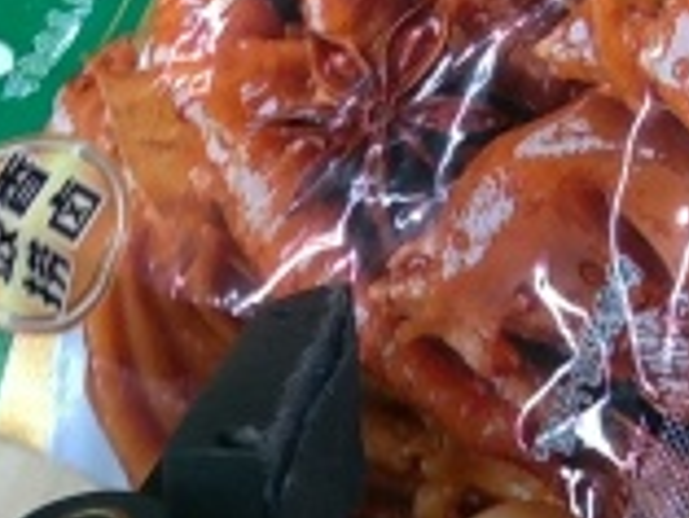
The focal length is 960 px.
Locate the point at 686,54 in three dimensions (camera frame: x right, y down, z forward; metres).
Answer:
(0.043, -0.025, 0.114)

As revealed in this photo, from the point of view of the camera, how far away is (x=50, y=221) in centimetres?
12.7

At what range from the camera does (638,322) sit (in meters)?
0.104

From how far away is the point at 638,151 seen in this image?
0.362 ft

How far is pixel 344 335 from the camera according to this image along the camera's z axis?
89mm

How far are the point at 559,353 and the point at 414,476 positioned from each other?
0.021m

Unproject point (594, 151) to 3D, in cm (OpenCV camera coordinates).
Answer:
(3.0, -1.3, 11.1)

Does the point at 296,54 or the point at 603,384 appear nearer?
the point at 603,384

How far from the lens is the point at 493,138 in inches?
4.53

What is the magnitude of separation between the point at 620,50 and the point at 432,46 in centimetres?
2.4

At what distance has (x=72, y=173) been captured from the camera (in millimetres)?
128

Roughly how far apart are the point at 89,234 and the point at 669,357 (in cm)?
7.2

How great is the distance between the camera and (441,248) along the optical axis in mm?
112

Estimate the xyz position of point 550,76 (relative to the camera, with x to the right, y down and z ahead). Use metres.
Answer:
(0.026, -0.022, 0.116)

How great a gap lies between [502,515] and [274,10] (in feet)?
0.236

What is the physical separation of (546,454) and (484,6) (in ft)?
0.190

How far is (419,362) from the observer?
0.109 m

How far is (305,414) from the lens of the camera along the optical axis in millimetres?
76

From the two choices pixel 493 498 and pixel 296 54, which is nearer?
pixel 493 498
